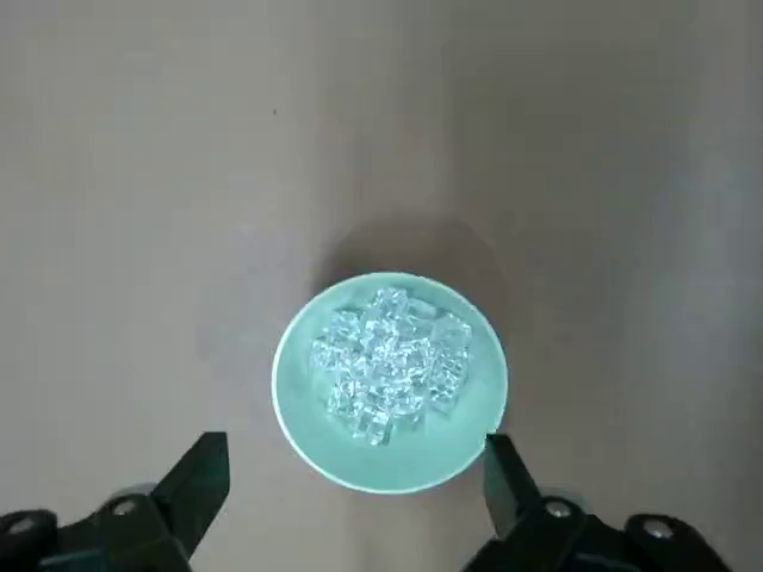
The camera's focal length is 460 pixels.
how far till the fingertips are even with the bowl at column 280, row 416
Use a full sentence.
The gripper's remaining advance to be level with the bowl is 10.7 centimetres.
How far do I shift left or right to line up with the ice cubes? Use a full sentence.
Lining my fingers up with the ice cubes takes a sideways move of 1.0 centimetres to the right.
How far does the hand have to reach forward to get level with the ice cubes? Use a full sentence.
In the pointing direction, the distance still to close between the jaws and the ice cubes is 13.6 centimetres.
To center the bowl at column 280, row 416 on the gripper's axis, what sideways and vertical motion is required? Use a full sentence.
The in-plane displacement from the gripper axis to the bowl at column 280, row 416 amounts to 5.3 centimetres to the left and 3.5 centimetres down.
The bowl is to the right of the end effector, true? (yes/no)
no
